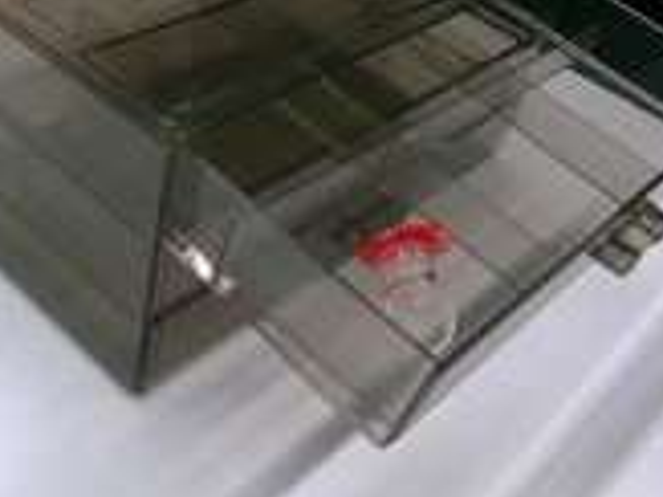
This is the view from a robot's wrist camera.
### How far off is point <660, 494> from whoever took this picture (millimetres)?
312 millimetres

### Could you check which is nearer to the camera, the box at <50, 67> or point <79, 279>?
The box at <50, 67>

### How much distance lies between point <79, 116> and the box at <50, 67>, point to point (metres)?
0.015 metres

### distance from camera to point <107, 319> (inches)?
10.7 inches

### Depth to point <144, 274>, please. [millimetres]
249 millimetres

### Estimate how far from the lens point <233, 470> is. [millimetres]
273 millimetres

